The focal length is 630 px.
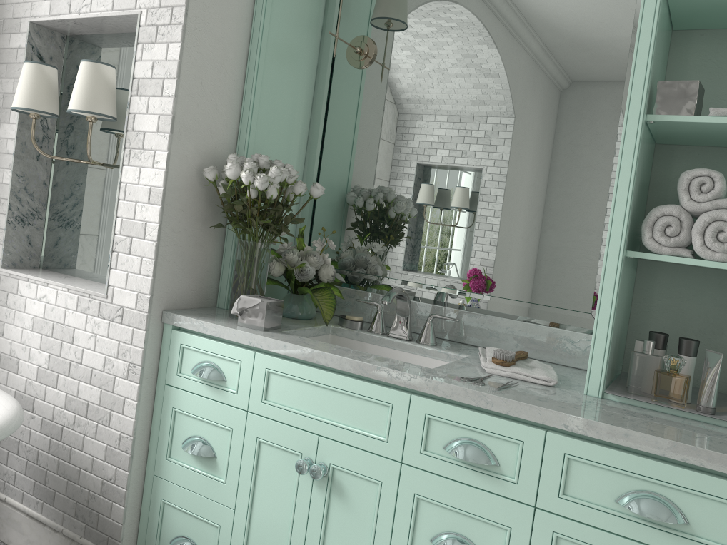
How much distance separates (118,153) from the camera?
2.70 meters

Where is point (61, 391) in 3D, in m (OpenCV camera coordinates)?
(-1.23, 0.48, 2.60)

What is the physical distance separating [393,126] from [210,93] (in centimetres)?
79

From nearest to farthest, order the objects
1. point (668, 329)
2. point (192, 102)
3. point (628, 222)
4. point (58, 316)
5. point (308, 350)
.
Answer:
point (628, 222) < point (308, 350) < point (668, 329) < point (192, 102) < point (58, 316)

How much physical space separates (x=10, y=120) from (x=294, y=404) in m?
1.85

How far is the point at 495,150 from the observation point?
8.27ft

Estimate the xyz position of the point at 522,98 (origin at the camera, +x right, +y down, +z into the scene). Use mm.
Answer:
(626, -688, 2467)

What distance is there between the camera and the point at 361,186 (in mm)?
2822

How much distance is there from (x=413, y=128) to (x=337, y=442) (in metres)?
1.37

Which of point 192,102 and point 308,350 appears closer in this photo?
point 308,350

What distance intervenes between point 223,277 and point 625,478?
1686mm

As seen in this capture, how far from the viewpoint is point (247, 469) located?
87.3 inches

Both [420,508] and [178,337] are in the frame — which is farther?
[178,337]

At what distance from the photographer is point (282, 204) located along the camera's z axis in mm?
2471

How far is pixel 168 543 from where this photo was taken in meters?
2.40

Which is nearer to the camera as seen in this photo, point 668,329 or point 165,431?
point 668,329

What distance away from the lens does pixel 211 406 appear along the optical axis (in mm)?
2299

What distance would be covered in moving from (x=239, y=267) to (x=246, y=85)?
2.53ft

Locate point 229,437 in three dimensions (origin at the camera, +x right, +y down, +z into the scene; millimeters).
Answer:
(-473, 583, 2264)

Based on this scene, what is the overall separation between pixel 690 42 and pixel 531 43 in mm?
560

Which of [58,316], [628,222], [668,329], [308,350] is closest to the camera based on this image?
[628,222]

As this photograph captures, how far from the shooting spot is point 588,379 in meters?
1.94

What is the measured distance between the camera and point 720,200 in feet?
5.95
